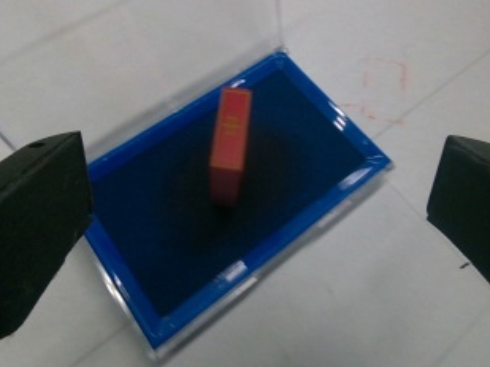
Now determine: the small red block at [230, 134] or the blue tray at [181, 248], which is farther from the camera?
blue tray
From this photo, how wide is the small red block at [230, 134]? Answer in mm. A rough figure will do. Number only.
11
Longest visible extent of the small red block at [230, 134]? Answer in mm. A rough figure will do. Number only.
48
